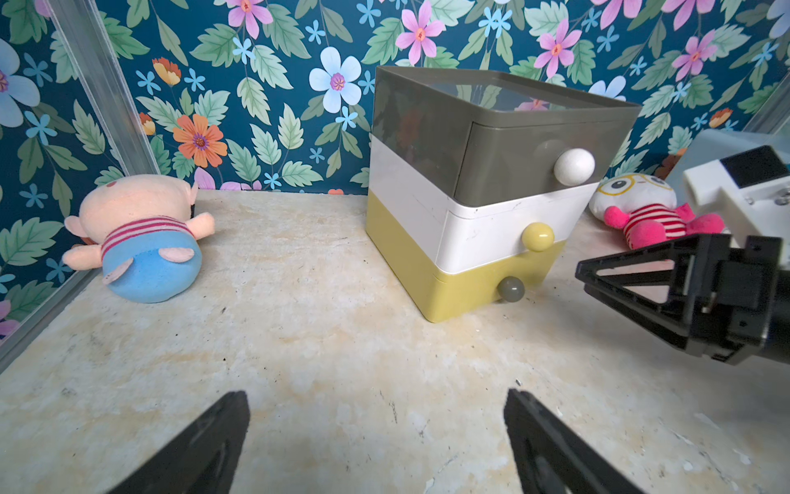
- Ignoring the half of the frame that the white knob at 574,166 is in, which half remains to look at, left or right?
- left
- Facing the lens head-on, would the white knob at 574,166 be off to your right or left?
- left
